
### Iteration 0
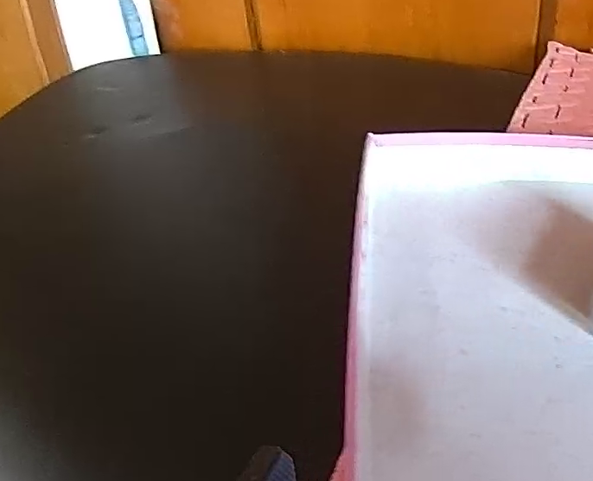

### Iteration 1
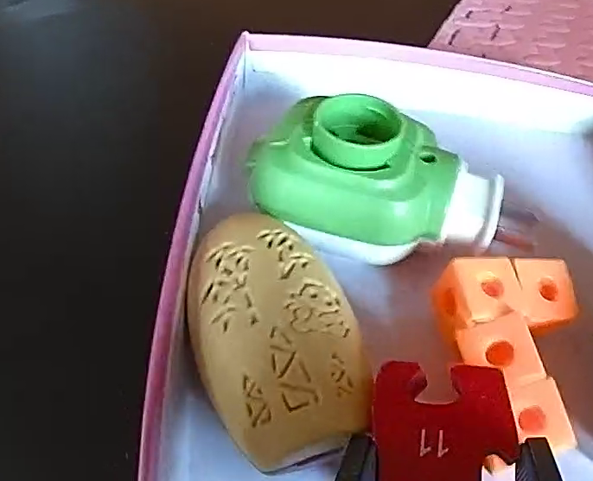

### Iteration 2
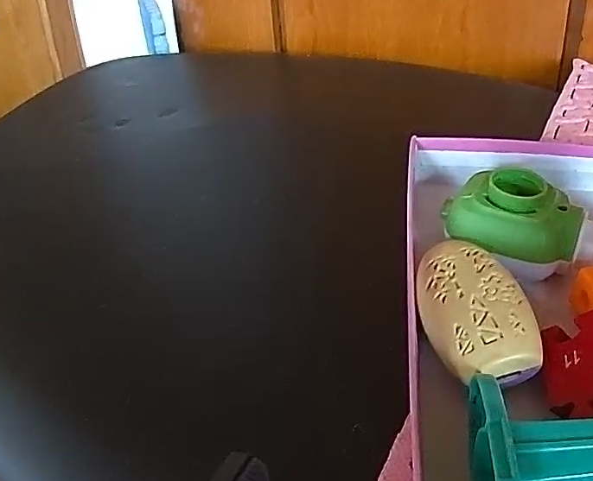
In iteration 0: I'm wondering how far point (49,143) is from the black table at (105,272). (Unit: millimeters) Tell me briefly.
About 325 millimeters apart.

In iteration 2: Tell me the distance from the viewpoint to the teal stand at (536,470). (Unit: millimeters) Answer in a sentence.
It's about 127 millimeters away.

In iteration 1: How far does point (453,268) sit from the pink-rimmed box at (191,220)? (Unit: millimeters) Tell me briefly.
Best guess: 75 millimeters.

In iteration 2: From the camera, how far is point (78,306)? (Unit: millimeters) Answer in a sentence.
It's about 333 millimeters away.

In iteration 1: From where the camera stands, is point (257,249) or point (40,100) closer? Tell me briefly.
Point (257,249), I think.

